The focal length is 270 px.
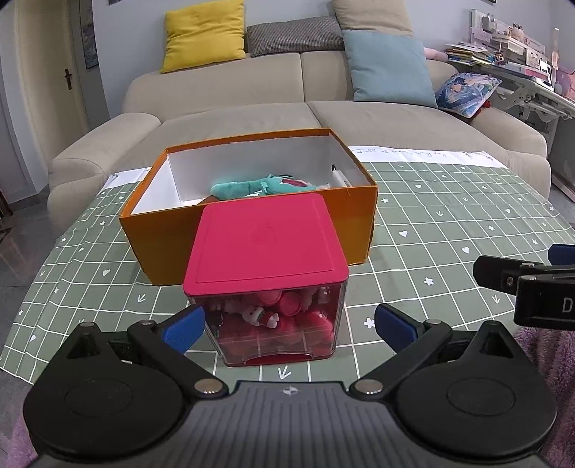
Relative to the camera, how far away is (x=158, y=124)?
3.728 feet

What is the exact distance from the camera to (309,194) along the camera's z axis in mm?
257

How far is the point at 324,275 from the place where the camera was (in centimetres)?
17.7

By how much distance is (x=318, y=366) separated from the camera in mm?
235

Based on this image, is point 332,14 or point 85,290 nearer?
point 85,290

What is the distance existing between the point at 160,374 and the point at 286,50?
1.395 metres

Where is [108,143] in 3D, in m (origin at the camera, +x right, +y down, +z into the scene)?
(-0.665, -0.342, 0.819)

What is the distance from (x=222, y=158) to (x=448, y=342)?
42.9cm

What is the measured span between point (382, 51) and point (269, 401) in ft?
4.537

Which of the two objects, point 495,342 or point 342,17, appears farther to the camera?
point 342,17

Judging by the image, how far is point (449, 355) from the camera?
0.251 feet

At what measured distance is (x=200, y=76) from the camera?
1.109 m

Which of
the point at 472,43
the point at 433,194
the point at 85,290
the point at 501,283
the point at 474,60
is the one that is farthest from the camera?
the point at 472,43

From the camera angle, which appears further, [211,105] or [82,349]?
[211,105]

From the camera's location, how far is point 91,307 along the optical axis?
0.959 feet

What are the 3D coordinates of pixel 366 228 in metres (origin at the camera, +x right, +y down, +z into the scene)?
(0.090, -0.006, 0.303)

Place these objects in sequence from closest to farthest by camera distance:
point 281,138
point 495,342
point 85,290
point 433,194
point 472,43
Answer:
point 495,342 < point 85,290 < point 281,138 < point 433,194 < point 472,43

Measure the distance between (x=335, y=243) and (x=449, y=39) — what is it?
1.778 metres

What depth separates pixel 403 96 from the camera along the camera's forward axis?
1036 mm

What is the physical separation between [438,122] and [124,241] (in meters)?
1.050

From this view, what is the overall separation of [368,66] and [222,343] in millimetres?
1247

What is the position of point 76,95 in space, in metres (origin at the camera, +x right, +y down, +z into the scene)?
(-2.153, -1.436, 1.896)

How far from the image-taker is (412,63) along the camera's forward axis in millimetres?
1013
